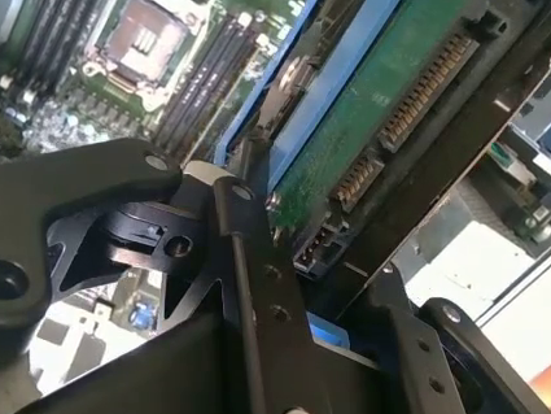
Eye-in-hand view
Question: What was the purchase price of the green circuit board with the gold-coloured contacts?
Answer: The photo cannot show its price.

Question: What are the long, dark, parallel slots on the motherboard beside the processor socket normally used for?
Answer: Holding memory modules

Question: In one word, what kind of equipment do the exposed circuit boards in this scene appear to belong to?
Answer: Computer

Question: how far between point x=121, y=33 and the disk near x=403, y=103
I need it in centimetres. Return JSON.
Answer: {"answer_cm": 36.6}

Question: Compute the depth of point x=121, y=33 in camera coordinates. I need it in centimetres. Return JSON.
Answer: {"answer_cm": 41.5}

